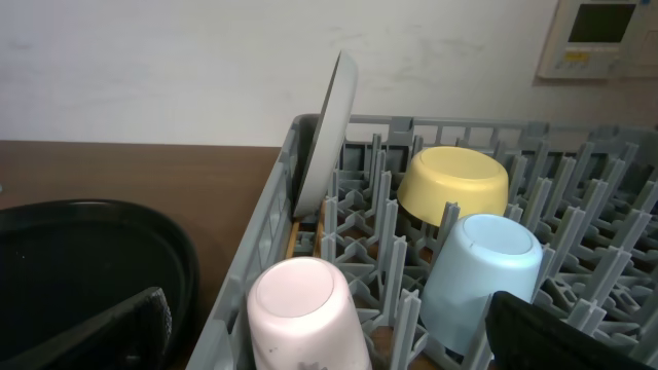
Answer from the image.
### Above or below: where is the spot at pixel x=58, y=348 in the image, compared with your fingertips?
below

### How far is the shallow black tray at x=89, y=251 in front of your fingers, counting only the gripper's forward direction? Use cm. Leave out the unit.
22.9

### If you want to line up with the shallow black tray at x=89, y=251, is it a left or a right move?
left

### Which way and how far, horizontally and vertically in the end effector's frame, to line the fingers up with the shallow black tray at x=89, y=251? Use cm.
left 26.4, down 15.0

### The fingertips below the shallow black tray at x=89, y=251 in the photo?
yes

